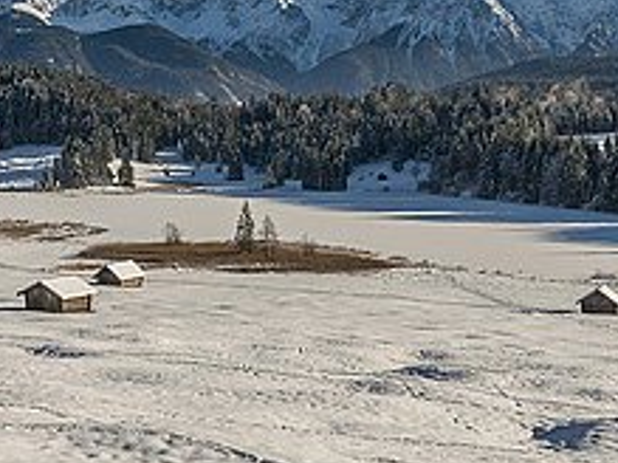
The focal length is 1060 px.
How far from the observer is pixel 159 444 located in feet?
77.9

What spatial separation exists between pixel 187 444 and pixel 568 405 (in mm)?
17667

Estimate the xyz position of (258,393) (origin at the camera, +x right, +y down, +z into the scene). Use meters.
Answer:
(-1.72, 5.23, 34.70)

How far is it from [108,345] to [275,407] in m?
14.2

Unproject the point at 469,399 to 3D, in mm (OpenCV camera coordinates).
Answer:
(5211, 5576, 37128)

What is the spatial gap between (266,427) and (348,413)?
4.63 meters

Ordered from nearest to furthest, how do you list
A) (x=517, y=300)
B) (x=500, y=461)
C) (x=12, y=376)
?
1. (x=500, y=461)
2. (x=12, y=376)
3. (x=517, y=300)

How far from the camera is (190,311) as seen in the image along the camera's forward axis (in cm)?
6148

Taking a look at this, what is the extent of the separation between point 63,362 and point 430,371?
48.0ft

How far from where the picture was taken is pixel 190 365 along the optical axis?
132 ft

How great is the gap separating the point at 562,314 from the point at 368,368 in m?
32.1

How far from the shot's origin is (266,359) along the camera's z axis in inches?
1710

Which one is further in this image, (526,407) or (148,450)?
(526,407)

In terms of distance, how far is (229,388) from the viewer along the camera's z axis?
116 ft

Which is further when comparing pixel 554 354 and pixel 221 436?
pixel 554 354

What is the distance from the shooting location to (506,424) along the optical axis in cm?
3365

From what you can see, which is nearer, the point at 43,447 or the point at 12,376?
the point at 43,447

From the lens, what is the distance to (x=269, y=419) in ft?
98.9

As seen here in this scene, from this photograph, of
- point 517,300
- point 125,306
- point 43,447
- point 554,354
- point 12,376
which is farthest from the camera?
point 517,300

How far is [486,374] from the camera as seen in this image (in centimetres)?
4327

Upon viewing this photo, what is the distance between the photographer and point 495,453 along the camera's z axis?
96.5 ft

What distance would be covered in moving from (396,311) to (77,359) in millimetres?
33122

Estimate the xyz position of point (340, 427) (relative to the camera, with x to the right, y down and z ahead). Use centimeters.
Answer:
(76, 542, 3025)
